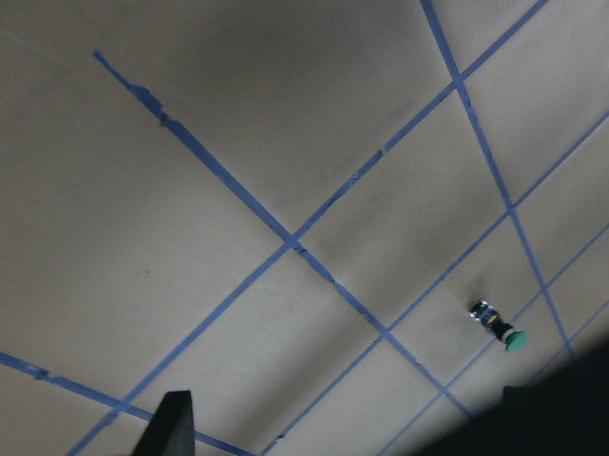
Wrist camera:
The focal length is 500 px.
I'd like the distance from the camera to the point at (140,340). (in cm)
48.4 cm
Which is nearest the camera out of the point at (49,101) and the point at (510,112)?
The point at (49,101)
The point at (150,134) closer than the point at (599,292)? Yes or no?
Yes
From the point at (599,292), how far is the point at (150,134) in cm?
91.0 cm
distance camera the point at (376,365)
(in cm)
70.8 cm
